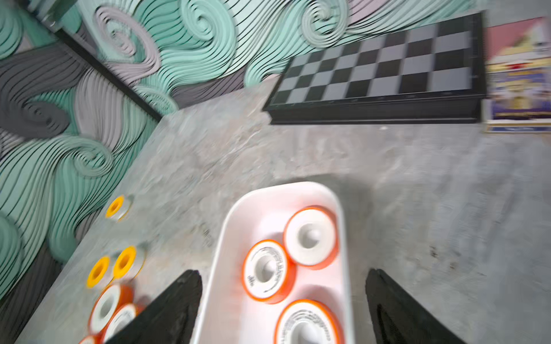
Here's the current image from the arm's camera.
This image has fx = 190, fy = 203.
Prompt: Under the convention that brightness falls off with distance from the lens in a depth image, which object shows up more brightly, the orange-rimmed sealing tape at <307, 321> or the small yellow plastic spool at <129, 263>?
Response: the orange-rimmed sealing tape

Prompt: To slide the small yellow plastic spool at <129, 263> toward the orange-rimmed sealing tape, which way do I push it, left or right, from the camera's view?
Response: right

Prompt: If crop_x is updated from the orange-rimmed sealing tape's center x to the small yellow plastic spool at <129, 263>'s center x, does the crop move toward the left or right?
Response: left

